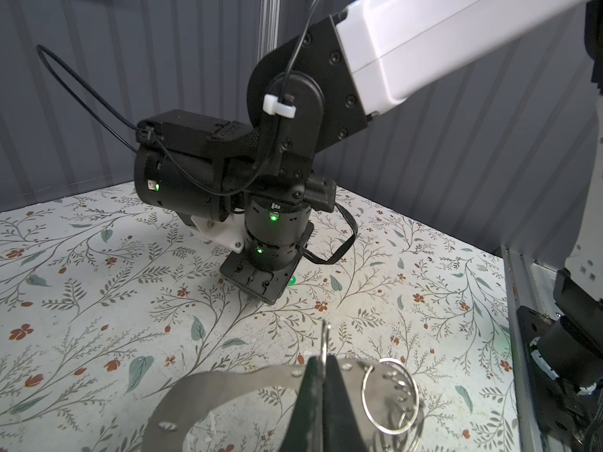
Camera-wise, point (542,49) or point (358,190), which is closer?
Of point (358,190) and point (542,49), the one nearer the lens is point (542,49).
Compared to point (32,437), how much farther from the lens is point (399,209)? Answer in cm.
The difference in camera distance, point (399,209) minus point (32,437), is 45.7 centimetres.
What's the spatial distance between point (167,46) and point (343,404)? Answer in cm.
Going straight from point (167,46) to point (343,404) covers 65.5 centimetres.
